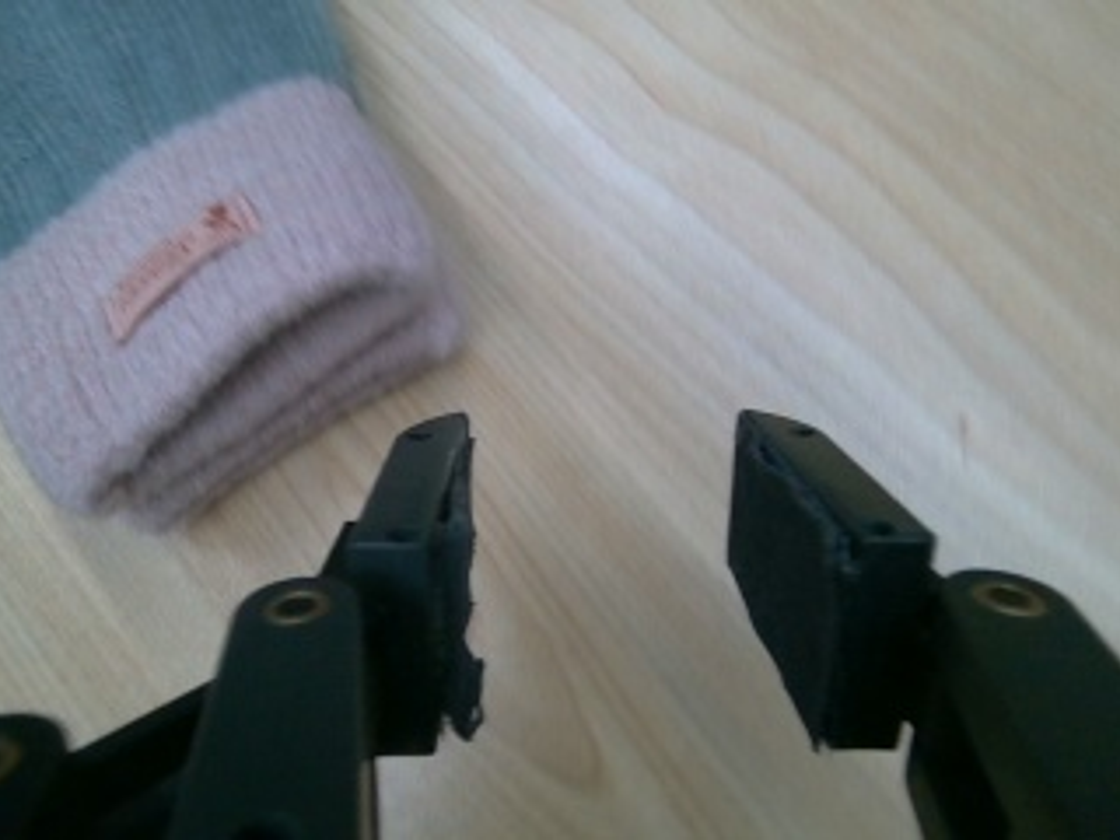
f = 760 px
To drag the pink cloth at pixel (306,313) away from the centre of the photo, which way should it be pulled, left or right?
left
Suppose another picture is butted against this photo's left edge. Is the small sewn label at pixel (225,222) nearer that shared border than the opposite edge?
yes
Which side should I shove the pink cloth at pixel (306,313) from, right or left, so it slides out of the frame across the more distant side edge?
left
